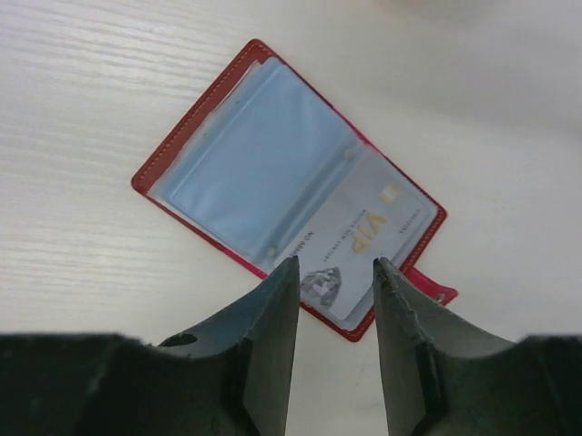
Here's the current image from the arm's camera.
Give the straight-line distance between the pale card marked VIP at (365, 233) and the tool tip. Measure in inches.
3.7 inches
